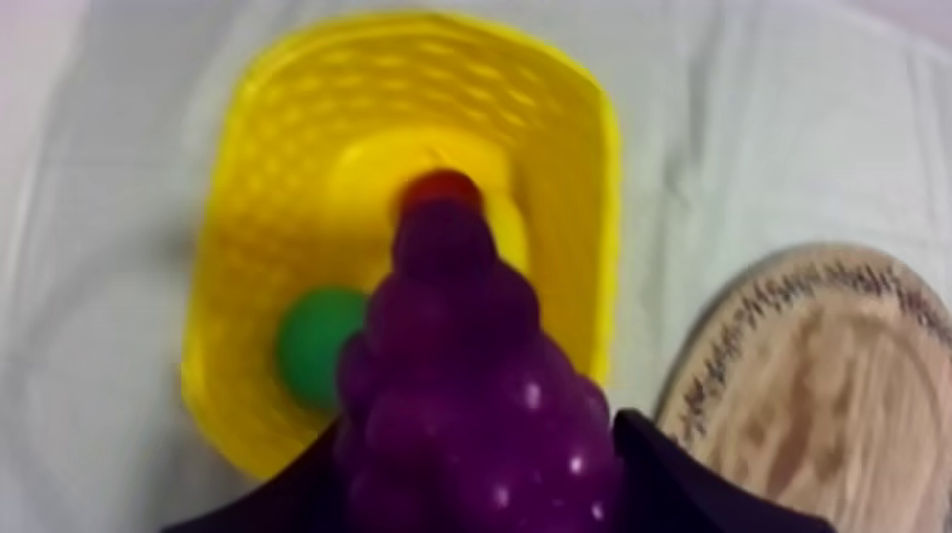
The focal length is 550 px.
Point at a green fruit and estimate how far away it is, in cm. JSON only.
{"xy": [322, 321], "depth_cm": 28.1}
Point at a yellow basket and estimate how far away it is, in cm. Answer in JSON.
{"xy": [391, 95], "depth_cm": 32.8}
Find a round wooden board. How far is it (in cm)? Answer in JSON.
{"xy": [808, 406], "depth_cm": 33.8}
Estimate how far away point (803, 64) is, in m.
0.388
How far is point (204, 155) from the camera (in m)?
0.365
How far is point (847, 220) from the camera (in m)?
0.367
